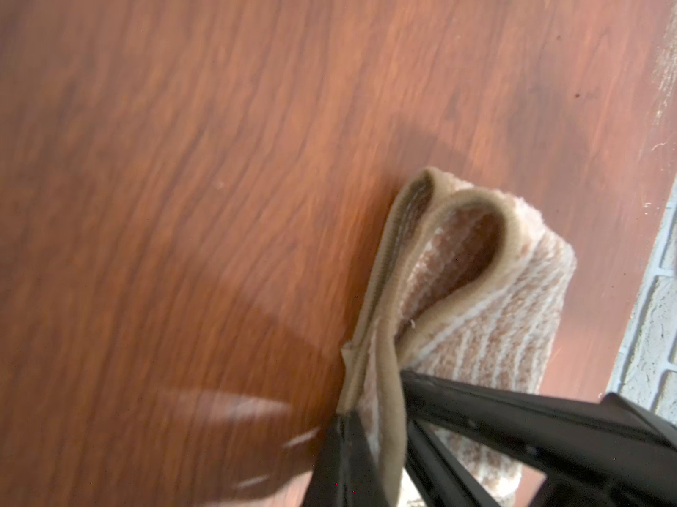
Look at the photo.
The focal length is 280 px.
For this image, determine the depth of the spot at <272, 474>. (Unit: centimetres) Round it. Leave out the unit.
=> 9
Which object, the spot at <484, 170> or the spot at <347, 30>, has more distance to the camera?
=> spot at <484, 170>
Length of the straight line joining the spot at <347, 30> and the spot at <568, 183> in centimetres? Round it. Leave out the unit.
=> 19
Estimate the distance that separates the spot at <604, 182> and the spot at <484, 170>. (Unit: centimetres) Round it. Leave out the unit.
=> 20
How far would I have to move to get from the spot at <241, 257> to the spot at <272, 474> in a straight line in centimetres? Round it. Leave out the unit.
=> 7
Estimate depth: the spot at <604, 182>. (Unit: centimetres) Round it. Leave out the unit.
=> 24
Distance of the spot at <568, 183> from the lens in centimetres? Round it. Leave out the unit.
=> 19
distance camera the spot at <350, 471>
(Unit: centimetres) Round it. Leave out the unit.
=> 7
